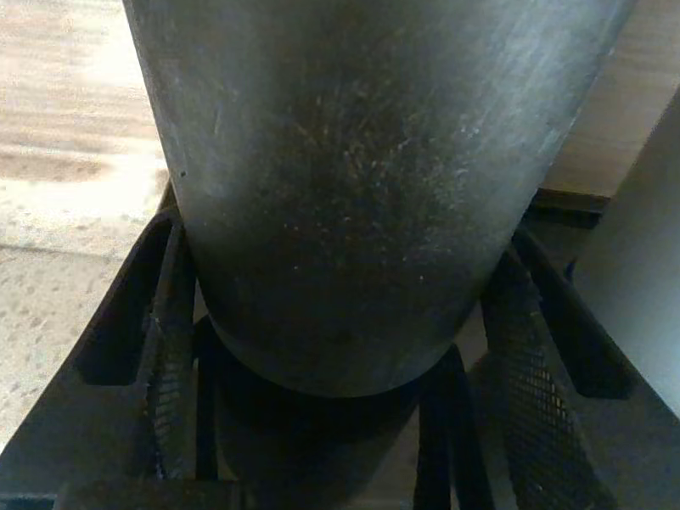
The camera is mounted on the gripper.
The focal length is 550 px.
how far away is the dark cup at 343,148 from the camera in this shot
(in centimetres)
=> 5.1 cm
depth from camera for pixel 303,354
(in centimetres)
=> 8.2 cm
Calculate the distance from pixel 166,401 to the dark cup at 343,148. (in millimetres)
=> 43 mm
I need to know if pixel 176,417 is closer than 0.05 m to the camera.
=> no
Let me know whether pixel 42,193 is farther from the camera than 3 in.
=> yes
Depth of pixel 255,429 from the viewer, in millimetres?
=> 110 mm
